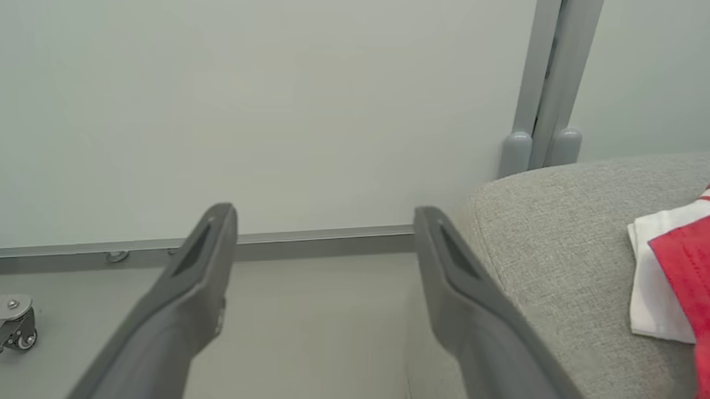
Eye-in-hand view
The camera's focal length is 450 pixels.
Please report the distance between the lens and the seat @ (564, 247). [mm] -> It's 301 mm away.
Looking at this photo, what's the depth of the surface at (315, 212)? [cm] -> Roughly 69.2 cm from the viewpoint.
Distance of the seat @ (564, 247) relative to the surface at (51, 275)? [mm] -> The distance is about 811 mm.
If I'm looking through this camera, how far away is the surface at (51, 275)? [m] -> 0.741 m, roughly.
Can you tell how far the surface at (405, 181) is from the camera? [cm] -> 67.4 cm, roughly.
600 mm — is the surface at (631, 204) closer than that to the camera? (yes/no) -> yes
